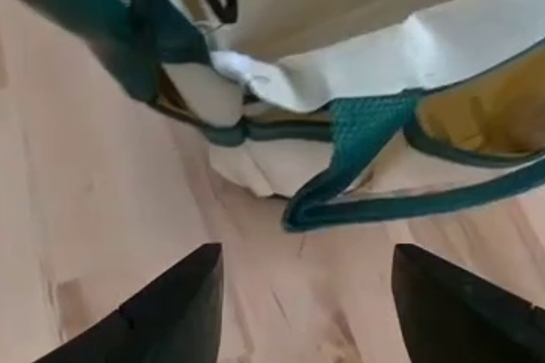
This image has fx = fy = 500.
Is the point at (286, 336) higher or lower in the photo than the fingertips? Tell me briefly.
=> The point at (286, 336) is lower in the photo.
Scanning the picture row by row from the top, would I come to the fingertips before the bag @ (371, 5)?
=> No.
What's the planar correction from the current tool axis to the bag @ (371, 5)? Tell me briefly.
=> It needs 4.5 cm to the right and 4.6 cm up.
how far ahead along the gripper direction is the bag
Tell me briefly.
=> The bag: 19.0 cm.
